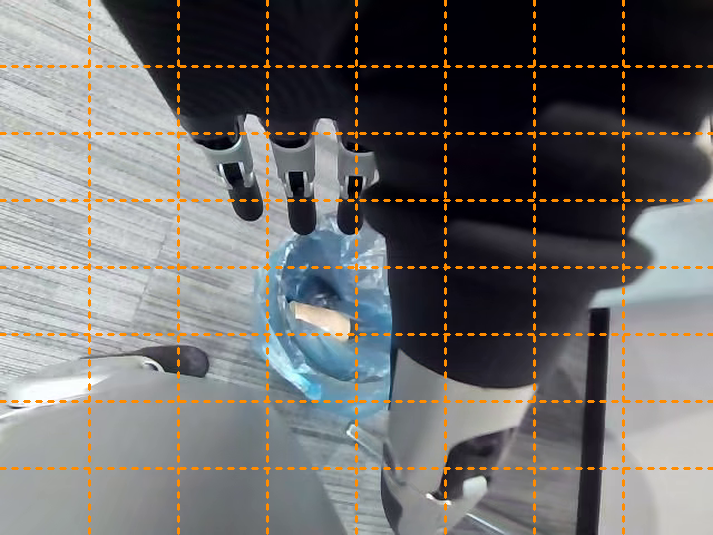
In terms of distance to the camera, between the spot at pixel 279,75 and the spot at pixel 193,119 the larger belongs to the spot at pixel 193,119.
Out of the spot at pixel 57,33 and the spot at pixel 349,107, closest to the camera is the spot at pixel 349,107.
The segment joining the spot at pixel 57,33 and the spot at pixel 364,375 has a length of 701 millimetres.
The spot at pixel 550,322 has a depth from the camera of 62 millimetres.
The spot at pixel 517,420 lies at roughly 83 millimetres from the camera.
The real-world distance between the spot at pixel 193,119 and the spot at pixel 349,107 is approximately 47 millimetres.
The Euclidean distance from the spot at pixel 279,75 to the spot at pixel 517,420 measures 93 millimetres.
